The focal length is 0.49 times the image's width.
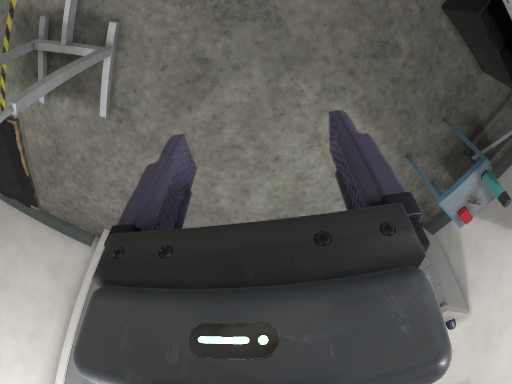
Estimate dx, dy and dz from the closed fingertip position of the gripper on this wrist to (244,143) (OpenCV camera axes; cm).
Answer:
(-6.2, -22.3, 115.2)

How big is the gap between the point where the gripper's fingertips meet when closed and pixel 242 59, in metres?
1.018

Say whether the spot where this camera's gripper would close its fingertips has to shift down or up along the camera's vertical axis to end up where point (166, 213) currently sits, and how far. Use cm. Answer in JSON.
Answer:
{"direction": "down", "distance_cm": 4.1}

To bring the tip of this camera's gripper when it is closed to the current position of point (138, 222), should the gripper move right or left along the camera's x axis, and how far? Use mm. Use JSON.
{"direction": "left", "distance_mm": 49}

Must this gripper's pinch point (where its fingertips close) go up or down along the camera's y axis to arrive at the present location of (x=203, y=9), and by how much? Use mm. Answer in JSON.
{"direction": "up", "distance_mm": 727}

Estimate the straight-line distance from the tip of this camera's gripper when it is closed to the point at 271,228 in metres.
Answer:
0.093

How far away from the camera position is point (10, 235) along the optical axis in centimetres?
131.1

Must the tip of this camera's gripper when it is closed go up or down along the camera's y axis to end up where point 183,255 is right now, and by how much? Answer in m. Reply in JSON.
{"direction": "down", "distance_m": 0.048}

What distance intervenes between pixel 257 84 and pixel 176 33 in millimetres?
440

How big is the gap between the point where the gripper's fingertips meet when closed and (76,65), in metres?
0.923

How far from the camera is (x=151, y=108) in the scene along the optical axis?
44.94 inches

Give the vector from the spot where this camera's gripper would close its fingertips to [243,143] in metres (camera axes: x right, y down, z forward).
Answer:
(-0.067, -0.223, 1.152)

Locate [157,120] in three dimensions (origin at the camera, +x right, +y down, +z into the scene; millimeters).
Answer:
(-505, -367, 1189)

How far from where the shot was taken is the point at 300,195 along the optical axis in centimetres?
156.2

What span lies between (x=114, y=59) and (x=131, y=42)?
0.410 ft

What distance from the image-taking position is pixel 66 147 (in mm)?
1252

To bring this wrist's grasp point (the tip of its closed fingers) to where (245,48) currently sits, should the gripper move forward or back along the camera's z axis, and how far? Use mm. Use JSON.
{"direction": "forward", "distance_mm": 819}

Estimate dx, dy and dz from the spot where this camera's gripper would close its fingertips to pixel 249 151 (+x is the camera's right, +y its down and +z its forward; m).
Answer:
(-0.036, -0.186, 1.187)

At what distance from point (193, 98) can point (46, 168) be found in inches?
48.85

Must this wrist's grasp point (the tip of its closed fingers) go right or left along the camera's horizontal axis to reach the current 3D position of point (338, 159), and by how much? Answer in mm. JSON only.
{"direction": "right", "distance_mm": 43}
